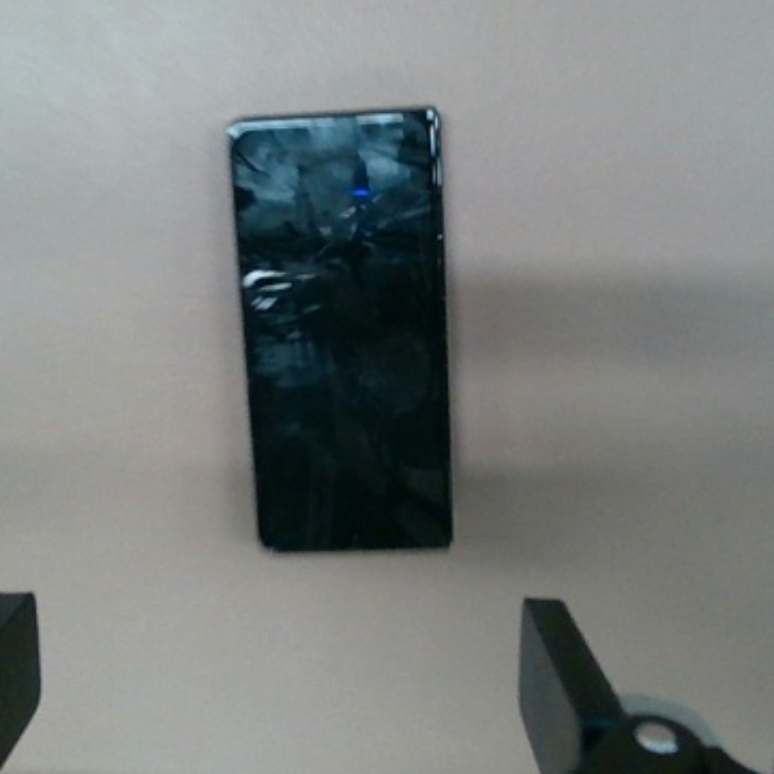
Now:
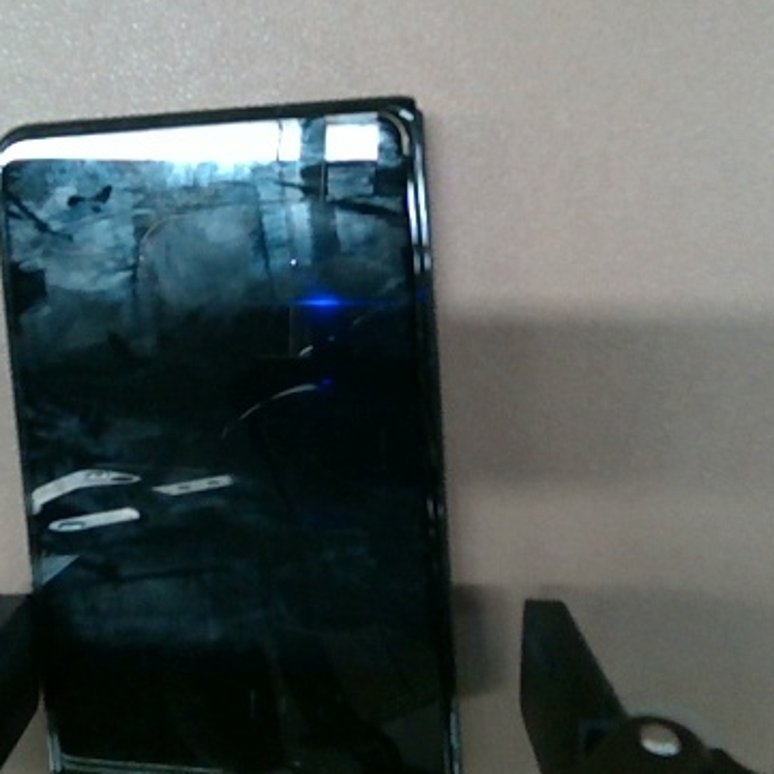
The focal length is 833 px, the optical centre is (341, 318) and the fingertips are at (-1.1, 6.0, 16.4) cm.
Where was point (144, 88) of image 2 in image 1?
[298, 96]
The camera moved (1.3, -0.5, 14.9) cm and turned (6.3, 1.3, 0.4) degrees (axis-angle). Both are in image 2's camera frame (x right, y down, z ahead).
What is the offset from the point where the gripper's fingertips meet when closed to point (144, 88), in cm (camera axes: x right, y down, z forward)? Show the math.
Match in image 1: (298, 96)
Lens distortion: small
With the camera's turn undone = (298, 96) rotated by (-6.3, -1.3, -0.4) degrees = (279, 192)
Disparity in x = 279 − 144 = 135 px
Pixels from centre = 279 − 341 = -62 px
Depth = (focal length × move right − pixels from centre × move ahead) ÷ disparity = (833 × 1.3 − (-62) × 14.9) ÷ 135 = (1082.9 − (-923.8)) ÷ 135 = 2006.7 ÷ 135 = 14.9 cm
Right of the camera = (x − centre x) × depth ÷ focal length = (144 − 341) × 14.9 ÷ 833 = -3.5 cm
Down from the camera = (y − centre y) × depth ÷ focal length = (88 − 318) × 14.9 ÷ 833 = -4.1 cm
From the fingertips = (right, down, depth) − fingertips = (-3.5, -4.1, 14.9) − (-1.1, 6.0, 16.4) = (-2.4, -10.1, -1.5) cm
Between the fingers? no
